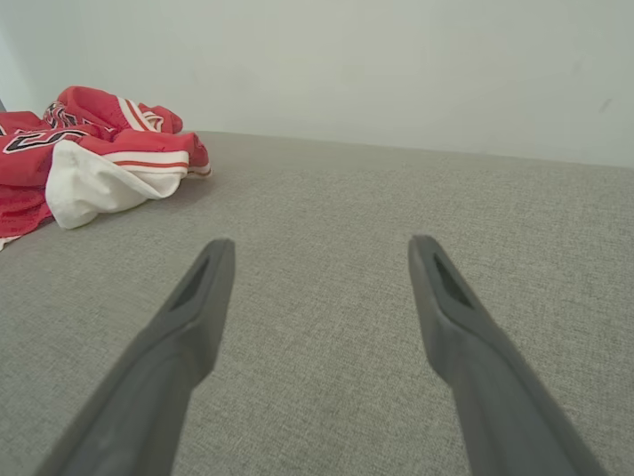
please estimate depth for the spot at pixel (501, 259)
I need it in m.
Around 0.243 metres.
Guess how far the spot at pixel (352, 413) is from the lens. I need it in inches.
Roughly 7.2 inches from the viewpoint.
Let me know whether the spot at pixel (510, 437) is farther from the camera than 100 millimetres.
no
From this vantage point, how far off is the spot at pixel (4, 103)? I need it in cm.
Estimated at 108.3 centimetres.
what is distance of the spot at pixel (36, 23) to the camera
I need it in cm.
It's about 90.3 centimetres away.
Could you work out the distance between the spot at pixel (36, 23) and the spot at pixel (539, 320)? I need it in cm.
Close to 108.8 centimetres.
